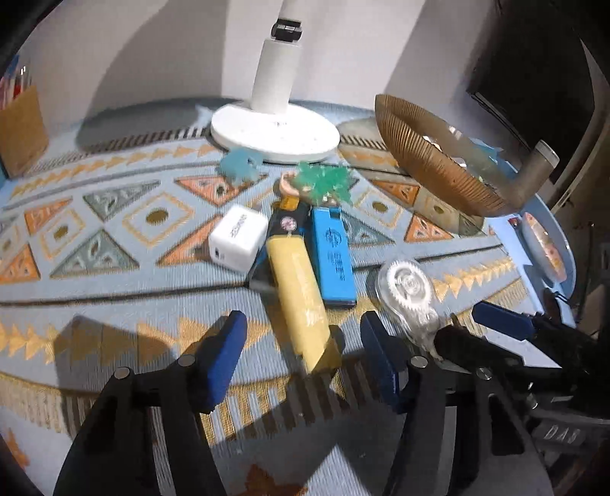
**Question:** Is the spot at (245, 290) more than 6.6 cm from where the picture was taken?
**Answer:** yes

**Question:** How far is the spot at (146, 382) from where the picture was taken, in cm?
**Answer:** roughly 6.1 cm

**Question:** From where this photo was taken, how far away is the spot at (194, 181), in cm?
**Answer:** roughly 18.1 cm

